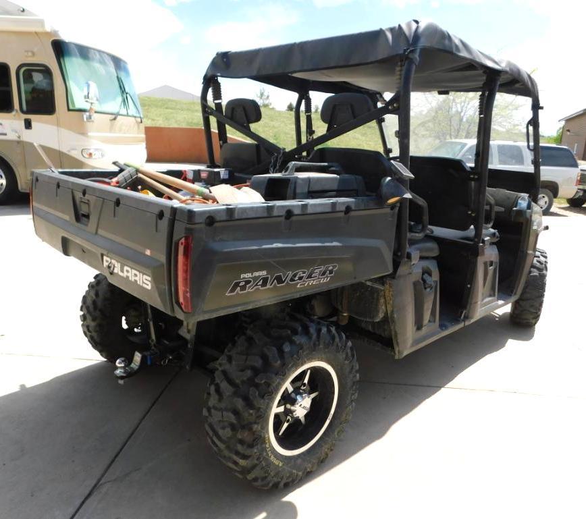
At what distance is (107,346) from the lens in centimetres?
326

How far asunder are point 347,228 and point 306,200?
293mm

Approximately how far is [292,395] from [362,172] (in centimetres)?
135

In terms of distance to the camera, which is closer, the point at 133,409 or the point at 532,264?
the point at 133,409

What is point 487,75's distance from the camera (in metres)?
3.20

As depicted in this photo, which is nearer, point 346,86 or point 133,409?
point 133,409

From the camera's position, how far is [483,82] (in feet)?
11.2

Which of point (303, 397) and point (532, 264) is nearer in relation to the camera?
point (303, 397)

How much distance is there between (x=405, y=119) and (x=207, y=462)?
2.12 metres

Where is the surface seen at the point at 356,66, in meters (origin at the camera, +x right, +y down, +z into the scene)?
(0.38, -1.18, 2.94)

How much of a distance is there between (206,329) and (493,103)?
2416mm

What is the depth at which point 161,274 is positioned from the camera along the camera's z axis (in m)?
1.86

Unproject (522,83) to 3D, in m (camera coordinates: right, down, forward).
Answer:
(1.68, -1.29, 3.53)

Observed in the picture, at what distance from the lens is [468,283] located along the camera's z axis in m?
3.43

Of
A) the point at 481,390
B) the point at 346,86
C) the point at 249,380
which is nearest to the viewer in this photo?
the point at 249,380

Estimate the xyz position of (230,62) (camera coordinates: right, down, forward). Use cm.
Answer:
(-43, -135, 331)

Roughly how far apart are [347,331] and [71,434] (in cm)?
176

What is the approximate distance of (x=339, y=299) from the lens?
291 cm

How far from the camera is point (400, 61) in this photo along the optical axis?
2.52 metres

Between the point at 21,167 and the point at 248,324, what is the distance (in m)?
8.36

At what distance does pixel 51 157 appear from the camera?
353 inches

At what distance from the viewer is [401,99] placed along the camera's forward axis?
8.29 ft

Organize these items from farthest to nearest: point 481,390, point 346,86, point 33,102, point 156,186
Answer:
point 33,102, point 346,86, point 481,390, point 156,186
